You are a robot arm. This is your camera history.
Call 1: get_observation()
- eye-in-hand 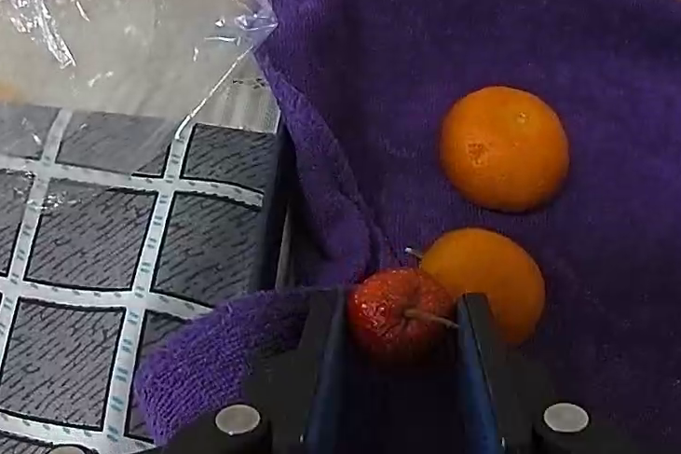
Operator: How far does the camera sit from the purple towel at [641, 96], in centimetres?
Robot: It's 23.2 centimetres away.
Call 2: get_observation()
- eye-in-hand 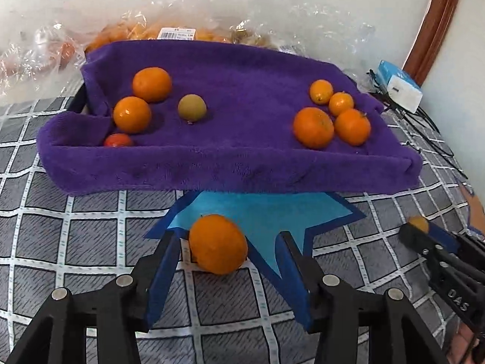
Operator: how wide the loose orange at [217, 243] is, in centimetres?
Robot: Best guess: 3.5 centimetres.
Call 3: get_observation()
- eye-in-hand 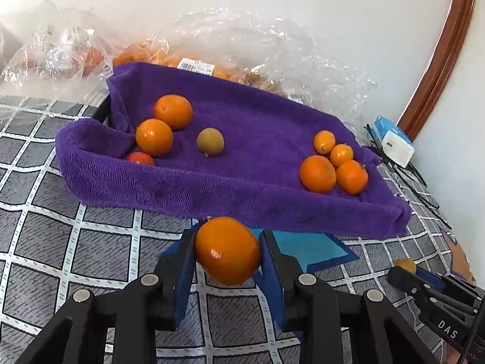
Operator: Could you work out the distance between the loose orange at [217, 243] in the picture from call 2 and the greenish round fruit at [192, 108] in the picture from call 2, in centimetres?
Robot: ~12.2 centimetres
